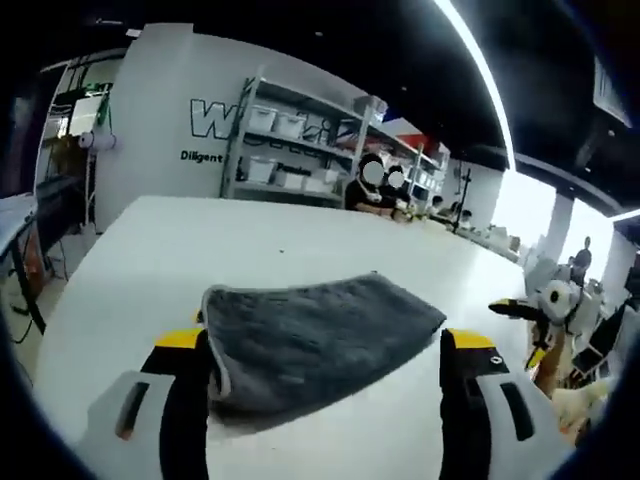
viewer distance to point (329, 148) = 235.2 cm
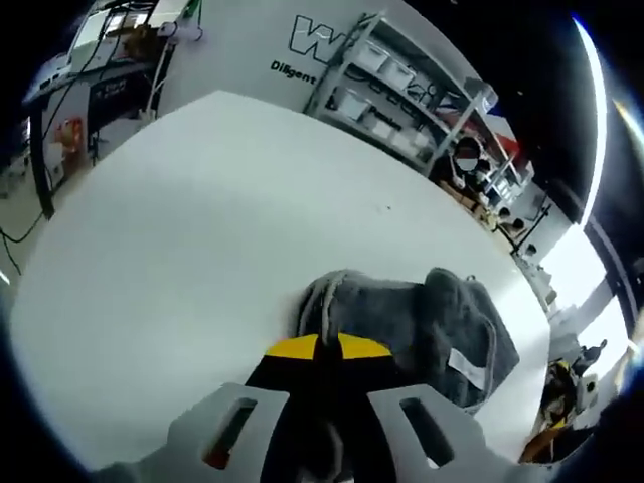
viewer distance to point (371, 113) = 227.7 cm
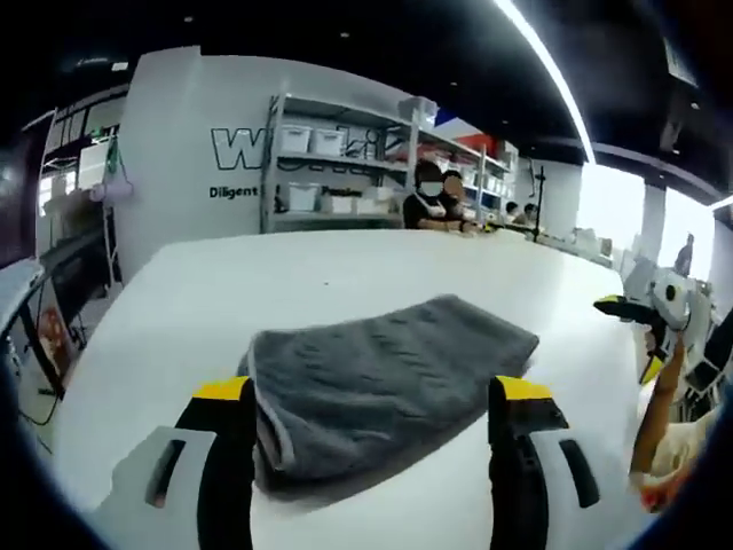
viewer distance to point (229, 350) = 25.6 cm
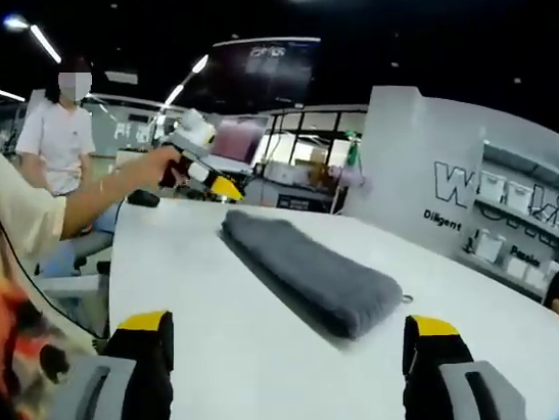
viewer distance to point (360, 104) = 348.5 cm
